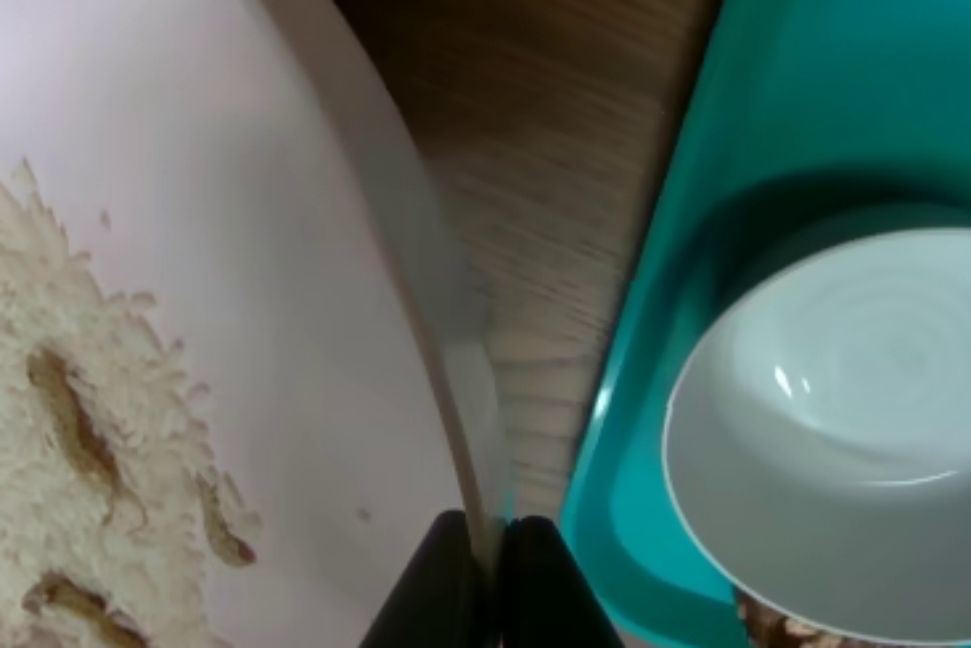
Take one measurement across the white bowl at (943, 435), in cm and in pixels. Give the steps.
True size ~ 10.8 cm
Opposite edges: (944, 228), (944, 644)
Size in the image = 644 - 228 = 416 px
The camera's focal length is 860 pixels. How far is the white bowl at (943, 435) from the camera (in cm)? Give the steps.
Distance from the camera = focal length * true size / size in the image = 860 * 10.8 / 416 = 22.3 cm
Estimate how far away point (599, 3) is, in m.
0.22
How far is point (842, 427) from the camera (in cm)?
24.9
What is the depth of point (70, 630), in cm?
14.7
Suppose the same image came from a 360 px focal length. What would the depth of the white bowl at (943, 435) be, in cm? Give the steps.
Distance from the camera = focal length * true size / size in the image = 360 * 10.8 / 416 = 9.3 cm
